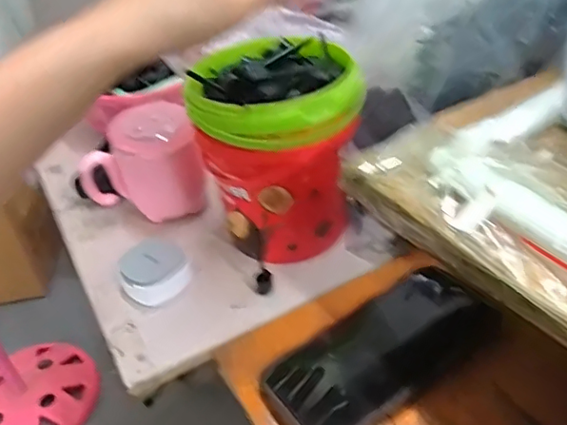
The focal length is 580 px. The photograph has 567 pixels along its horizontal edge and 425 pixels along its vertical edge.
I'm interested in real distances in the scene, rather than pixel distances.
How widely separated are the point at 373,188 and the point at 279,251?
0.161m

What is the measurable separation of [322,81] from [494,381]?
236 mm

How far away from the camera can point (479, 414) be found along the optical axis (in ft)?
1.192

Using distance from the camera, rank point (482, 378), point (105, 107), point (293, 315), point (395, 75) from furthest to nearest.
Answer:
1. point (105, 107)
2. point (395, 75)
3. point (293, 315)
4. point (482, 378)

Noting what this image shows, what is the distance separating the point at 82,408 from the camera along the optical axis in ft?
3.983

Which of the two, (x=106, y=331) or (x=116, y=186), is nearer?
(x=106, y=331)

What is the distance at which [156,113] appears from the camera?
0.528 metres

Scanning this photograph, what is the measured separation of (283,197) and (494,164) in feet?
0.622

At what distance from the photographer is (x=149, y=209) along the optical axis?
1.787 ft

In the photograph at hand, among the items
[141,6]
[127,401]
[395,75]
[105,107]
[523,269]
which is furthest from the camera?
[127,401]

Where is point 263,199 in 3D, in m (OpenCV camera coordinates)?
(-0.015, -0.010, 0.452)

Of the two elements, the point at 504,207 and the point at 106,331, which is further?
the point at 106,331

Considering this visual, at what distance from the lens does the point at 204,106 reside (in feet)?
1.402

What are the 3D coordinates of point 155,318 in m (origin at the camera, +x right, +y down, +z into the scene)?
(-0.103, 0.085, 0.466)

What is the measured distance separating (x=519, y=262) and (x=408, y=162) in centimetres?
9.4

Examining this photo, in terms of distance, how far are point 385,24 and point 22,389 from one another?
1.057 metres

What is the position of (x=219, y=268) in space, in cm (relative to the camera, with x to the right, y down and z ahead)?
(-5.6, 4.9, 50.0)

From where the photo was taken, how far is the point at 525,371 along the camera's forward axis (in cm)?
38.0

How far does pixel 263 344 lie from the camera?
1.366ft

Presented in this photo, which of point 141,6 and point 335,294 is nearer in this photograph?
point 141,6

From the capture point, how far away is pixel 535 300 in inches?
10.16

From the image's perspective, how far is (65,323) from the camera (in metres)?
1.582

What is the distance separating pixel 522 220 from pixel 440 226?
4.1cm
